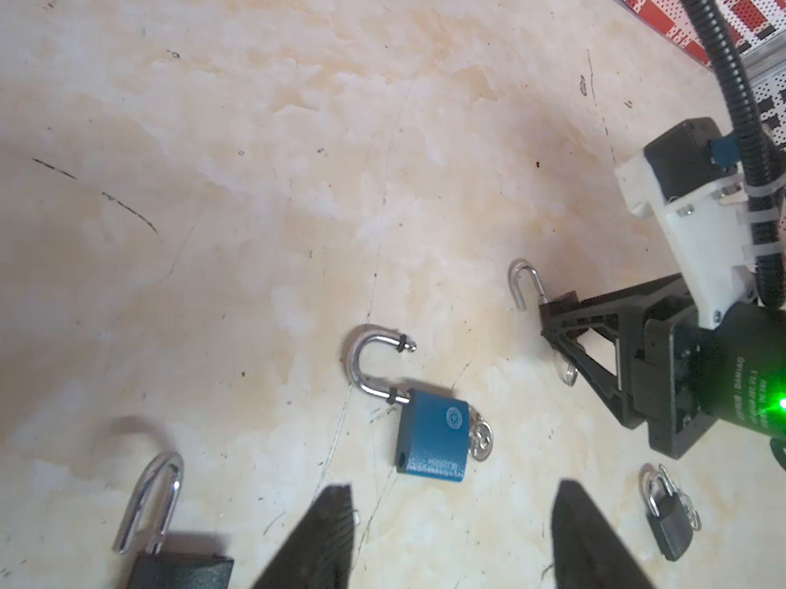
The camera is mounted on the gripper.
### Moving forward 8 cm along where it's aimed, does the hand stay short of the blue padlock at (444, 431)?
yes

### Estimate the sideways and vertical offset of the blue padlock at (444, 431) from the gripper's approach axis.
left: 0.2 cm, down: 9.0 cm

